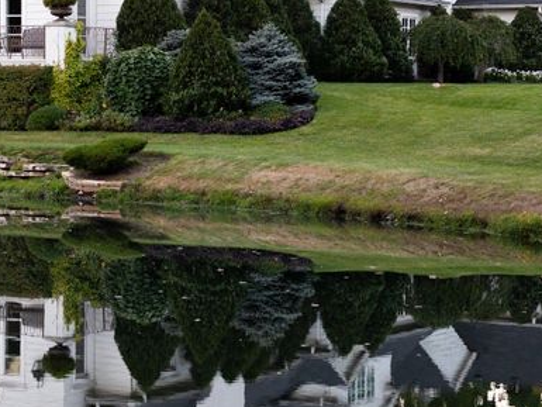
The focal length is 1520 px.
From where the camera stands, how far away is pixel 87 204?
110ft

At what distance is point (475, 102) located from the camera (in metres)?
40.6

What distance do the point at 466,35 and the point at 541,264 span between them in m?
24.6

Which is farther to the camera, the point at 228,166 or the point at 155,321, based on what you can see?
the point at 228,166

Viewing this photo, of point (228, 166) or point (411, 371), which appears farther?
point (228, 166)

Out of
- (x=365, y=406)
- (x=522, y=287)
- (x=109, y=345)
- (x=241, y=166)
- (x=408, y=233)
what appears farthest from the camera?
(x=241, y=166)

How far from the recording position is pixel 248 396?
15501mm

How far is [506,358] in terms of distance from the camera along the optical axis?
1773 centimetres

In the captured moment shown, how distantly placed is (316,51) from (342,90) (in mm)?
4342

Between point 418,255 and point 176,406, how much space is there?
10.8 metres

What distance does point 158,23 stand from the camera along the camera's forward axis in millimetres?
41390

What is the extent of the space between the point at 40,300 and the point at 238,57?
19.7 metres

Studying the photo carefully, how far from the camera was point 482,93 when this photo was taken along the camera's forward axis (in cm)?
4133

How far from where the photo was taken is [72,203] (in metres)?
33.9

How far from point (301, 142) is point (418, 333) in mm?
17724

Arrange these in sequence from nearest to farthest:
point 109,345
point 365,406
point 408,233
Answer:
point 365,406 < point 109,345 < point 408,233

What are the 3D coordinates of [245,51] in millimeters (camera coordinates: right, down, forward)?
(-673, -4039, 40557)

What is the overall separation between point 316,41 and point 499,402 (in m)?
32.3

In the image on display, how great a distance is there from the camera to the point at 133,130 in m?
38.8

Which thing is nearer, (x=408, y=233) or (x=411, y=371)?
(x=411, y=371)

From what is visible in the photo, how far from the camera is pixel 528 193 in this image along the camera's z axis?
2867 centimetres

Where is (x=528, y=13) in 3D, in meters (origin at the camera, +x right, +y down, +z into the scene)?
(8.83, -6.51, 52.30)

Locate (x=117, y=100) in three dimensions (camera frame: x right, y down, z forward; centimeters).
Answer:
(-400, -268, 3983)
